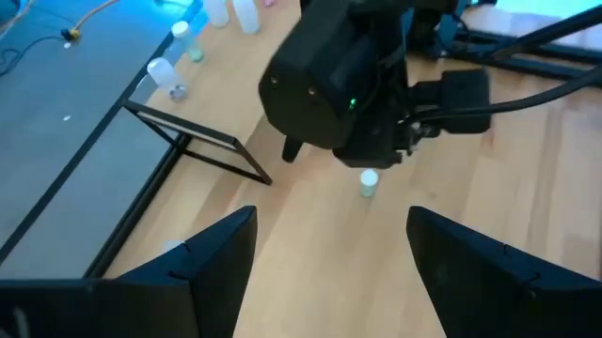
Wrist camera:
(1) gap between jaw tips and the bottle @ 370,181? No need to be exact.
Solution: 37 cm
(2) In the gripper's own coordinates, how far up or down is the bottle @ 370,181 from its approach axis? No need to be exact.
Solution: down by 12 cm
